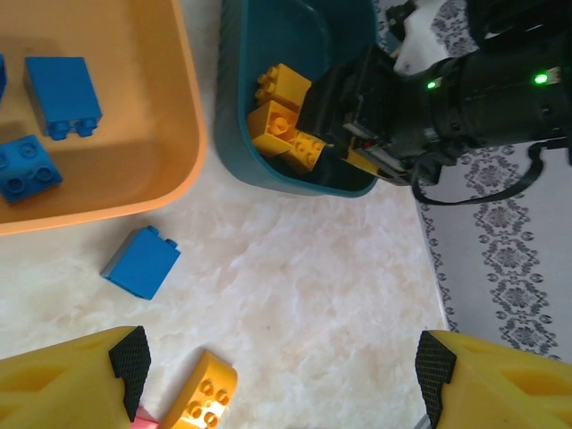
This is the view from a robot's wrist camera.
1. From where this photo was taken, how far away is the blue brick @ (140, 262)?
~23.0 cm
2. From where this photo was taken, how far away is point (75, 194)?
~23.5 cm
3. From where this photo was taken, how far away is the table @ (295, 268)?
~34.9 cm
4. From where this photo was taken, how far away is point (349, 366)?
~37.9 cm
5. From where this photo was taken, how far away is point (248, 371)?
~30.4 cm
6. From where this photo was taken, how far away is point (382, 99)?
~23.8 cm
